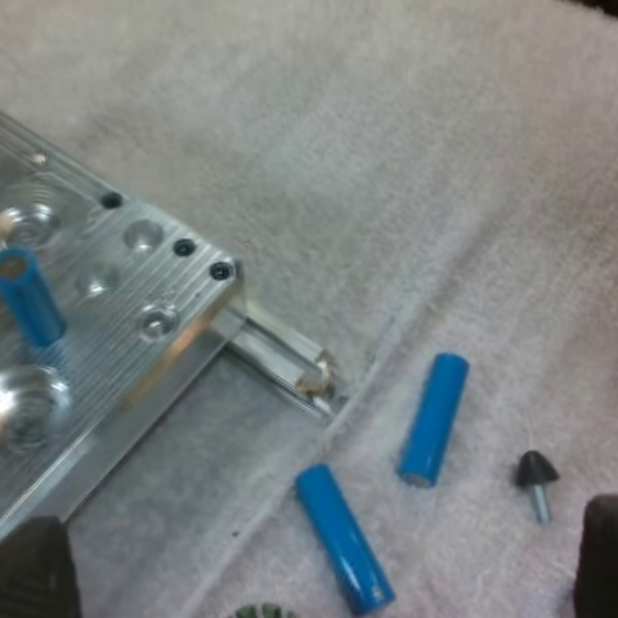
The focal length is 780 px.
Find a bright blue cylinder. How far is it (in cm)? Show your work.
Pixel: (13, 273)
Edge pixels: (8, 306), (46, 287)
Size in pixels = √((46 − 8)² + (306 − 287)²) = 42 px
True size ≈ 1.6 cm
Depth = focal length × true size / size in pixels = 780 × 1.6 / 42 = 29.7 cm
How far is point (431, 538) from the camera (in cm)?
35.1
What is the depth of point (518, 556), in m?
0.346
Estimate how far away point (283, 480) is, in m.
0.364
